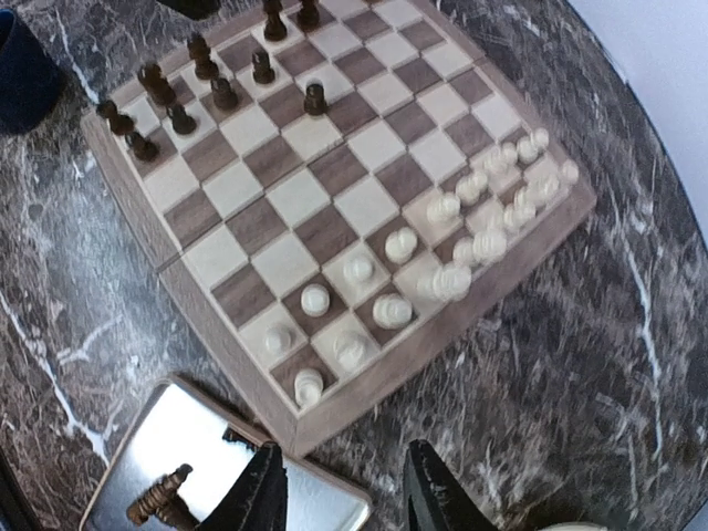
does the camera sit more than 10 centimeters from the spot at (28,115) Yes
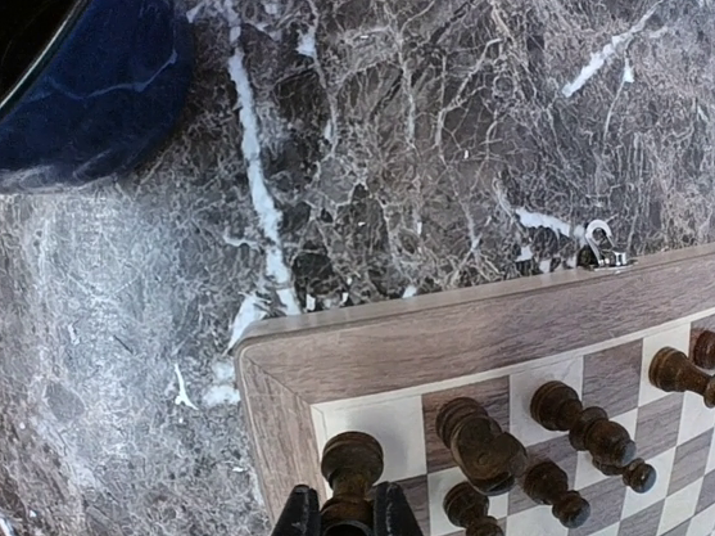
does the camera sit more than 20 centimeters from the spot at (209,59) No
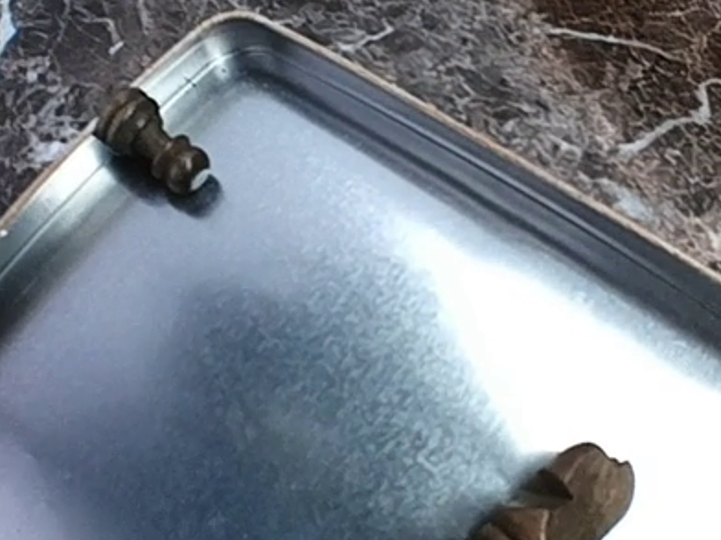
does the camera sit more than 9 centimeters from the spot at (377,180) Yes
